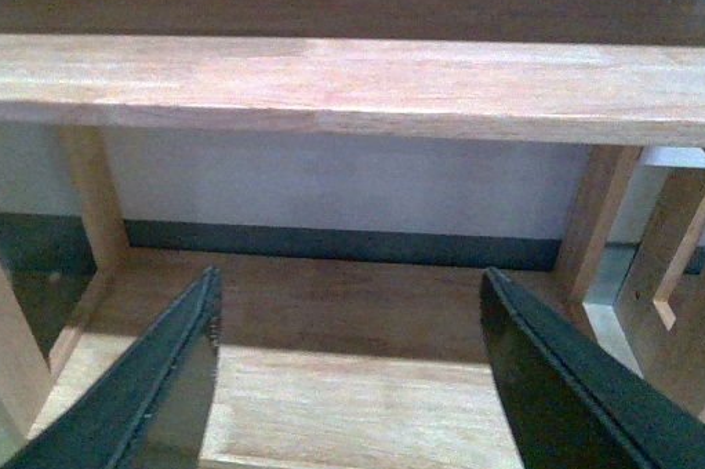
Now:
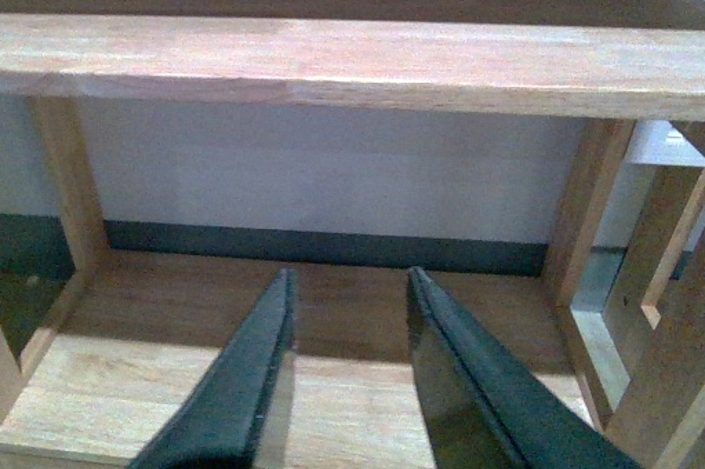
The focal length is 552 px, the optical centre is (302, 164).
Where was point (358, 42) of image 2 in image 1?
[380, 65]
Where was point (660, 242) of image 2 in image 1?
[673, 240]
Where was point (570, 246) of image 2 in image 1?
[584, 242]
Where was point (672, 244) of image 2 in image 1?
[686, 241]
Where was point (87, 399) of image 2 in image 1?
hidden
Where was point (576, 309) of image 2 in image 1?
[588, 303]
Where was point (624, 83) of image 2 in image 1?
[644, 111]
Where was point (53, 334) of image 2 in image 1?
[78, 333]
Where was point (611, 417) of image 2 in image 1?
hidden
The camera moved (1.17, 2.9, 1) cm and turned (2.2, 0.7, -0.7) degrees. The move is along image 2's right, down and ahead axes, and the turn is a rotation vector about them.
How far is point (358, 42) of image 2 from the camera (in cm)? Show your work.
Match in image 1: (380, 65)
Lens distortion: small
Corrected for the turn = (380, 65) rotated by (-2.2, -0.7, 0.7) degrees = (374, 88)
Parallax in y = 88 − 42 = 46 px
Pixels from centre = 88 − 164 = -76 px
Depth = (focal length × move down − pixels from centre × move ahead) / parallax = (552 × 2.9 − (-76) × 1) / 46 = (1600.8 − (-76)) / 46 = 1676.8 / 46 = 36.5 cm
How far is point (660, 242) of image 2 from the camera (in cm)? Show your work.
Match in image 1: (673, 240)
Lens distortion: small
Corrected for the turn = (673, 240) rotated by (-2.2, -0.7, 0.7) degrees = (664, 266)
Parallax in y = 266 − 242 = 24 px
Pixels from centre = 266 − 164 = 102 px
Depth = (focal length × move down − pixels from centre × move ahead) / parallax = (552 × 2.9 − 102 × 1) / 24 = (1600.8 − 102) / 24 = 1498.8 / 24 = 62.4 cm
